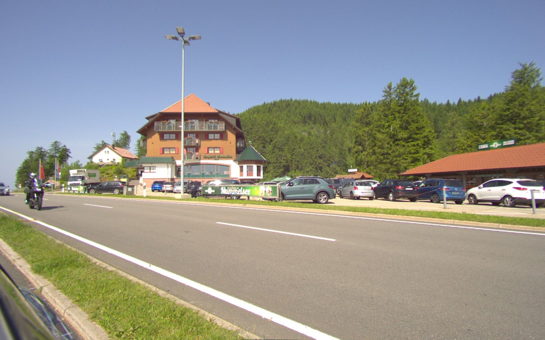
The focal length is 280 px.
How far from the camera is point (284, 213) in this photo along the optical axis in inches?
424

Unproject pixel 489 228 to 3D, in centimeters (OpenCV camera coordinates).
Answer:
(556, 146, 712)

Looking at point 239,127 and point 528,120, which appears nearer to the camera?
point 528,120

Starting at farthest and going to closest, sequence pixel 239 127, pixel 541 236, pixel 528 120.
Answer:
pixel 239 127, pixel 528 120, pixel 541 236

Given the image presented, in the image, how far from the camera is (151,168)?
57.0 meters

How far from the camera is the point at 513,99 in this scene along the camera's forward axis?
169 feet

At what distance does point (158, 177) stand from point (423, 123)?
5132 cm

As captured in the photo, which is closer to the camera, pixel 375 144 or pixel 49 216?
pixel 49 216

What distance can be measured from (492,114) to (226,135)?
52.6m

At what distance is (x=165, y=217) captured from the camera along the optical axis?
10.3 metres

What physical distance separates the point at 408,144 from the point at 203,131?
3925 centimetres

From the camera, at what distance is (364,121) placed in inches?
2433

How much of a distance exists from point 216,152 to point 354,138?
31198 mm

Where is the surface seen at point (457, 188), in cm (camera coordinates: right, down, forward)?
(1206, 120, 1809)

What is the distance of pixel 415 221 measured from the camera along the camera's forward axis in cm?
839

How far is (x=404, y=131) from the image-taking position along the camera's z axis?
172 feet

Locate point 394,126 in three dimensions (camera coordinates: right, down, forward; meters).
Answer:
(22.69, -7.48, 50.77)

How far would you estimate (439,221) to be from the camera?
26.7ft

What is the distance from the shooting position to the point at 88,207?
1488cm

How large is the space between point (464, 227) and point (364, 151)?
2337 inches

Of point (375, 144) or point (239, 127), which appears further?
point (239, 127)

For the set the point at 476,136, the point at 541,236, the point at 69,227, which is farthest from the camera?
the point at 476,136

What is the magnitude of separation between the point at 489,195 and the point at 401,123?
124ft
